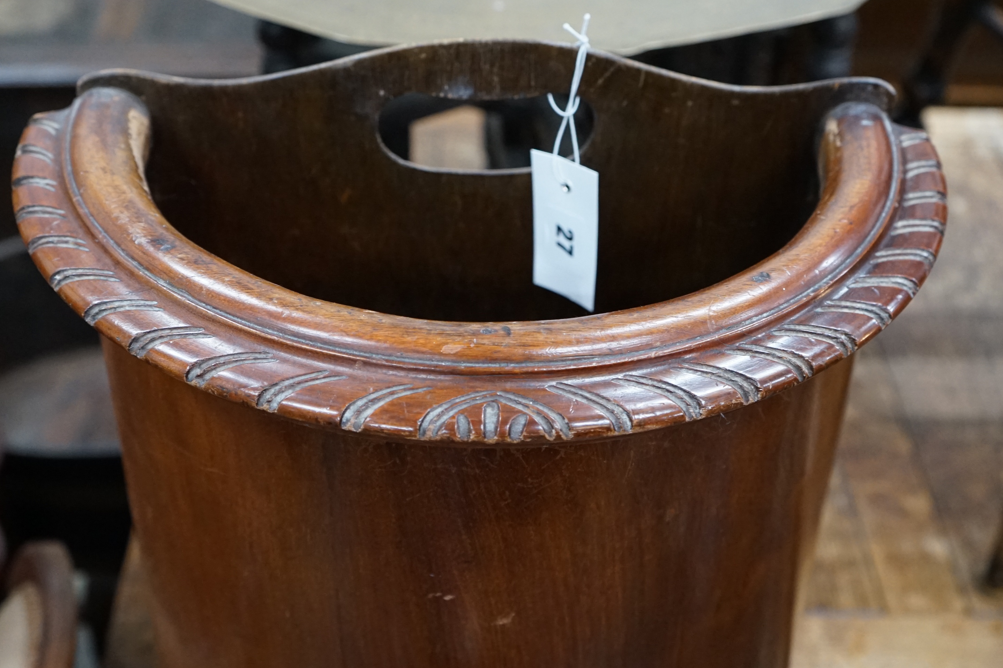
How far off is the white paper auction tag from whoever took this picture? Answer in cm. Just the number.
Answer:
73.4
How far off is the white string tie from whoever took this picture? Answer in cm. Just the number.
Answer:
71.1
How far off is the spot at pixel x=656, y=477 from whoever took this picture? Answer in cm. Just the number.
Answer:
60.4
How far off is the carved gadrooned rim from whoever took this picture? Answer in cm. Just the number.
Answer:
56.9
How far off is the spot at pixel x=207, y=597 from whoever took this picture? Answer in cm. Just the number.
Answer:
66.1
